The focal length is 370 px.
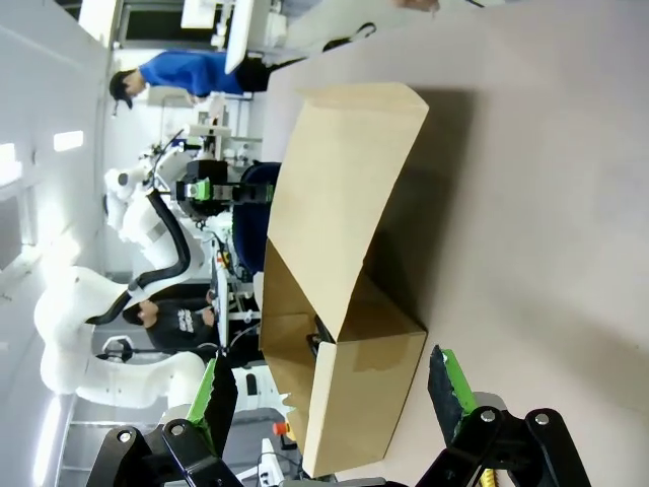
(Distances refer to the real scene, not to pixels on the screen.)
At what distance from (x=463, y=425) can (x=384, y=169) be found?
0.188m

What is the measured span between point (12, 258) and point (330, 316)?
3.134 metres

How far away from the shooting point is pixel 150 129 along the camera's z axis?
5011 millimetres

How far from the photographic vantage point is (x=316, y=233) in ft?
1.072

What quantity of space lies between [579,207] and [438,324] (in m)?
0.157

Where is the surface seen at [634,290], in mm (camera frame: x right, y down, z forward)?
(155, 20, 137)

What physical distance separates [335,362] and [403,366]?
0.070m

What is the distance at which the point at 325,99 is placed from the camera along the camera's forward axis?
1.161 ft

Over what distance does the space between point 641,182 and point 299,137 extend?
1.122 feet

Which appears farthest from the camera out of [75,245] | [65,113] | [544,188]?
[75,245]

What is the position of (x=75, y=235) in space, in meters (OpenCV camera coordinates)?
(-3.094, -0.195, 3.855)

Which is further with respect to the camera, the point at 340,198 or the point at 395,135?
the point at 340,198

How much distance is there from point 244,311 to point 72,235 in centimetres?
290.9

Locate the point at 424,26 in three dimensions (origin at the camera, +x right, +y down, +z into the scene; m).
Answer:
(0.091, -0.206, 0.288)

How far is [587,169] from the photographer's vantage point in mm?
162

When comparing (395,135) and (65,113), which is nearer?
(395,135)

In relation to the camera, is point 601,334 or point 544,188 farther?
point 544,188

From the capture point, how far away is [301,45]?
310.5 cm

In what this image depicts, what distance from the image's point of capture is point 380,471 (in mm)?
375

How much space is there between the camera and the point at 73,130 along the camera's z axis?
3.539 m

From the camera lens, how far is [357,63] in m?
0.415

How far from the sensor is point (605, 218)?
154 millimetres

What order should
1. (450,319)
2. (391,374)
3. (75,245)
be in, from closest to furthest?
(450,319) < (391,374) < (75,245)
